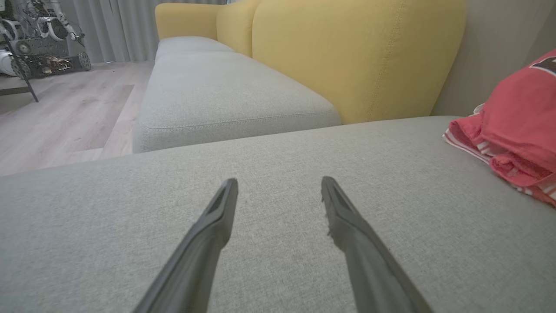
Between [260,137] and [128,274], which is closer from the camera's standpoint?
[128,274]

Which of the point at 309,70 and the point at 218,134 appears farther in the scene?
the point at 309,70

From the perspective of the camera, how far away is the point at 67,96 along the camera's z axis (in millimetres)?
1592

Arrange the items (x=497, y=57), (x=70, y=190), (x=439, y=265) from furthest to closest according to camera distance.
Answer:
(x=497, y=57) > (x=70, y=190) > (x=439, y=265)

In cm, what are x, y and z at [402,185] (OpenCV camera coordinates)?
(14.5, 2.3, 24.5)

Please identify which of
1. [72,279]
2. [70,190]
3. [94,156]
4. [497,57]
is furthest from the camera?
[94,156]

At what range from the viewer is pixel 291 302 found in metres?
0.14

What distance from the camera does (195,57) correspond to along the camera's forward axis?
41.30 inches

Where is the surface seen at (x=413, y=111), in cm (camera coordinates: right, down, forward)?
(42.6, -17.0, 66.0)

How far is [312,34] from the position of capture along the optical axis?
0.77 m

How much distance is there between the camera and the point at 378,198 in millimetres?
225

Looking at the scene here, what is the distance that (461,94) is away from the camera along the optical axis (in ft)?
2.10

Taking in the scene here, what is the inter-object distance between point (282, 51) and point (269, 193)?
0.96 m

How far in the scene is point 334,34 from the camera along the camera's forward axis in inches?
26.28

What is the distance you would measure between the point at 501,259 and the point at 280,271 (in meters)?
0.19

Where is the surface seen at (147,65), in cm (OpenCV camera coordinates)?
(-167.0, -128.3, 265.7)

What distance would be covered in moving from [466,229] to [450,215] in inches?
0.72

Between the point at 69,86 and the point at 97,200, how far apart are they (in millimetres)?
2452

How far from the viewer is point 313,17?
75.7cm

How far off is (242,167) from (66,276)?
0.18m

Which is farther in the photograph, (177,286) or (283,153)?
(283,153)

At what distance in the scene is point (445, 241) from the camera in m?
0.18

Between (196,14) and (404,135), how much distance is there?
265.3 centimetres
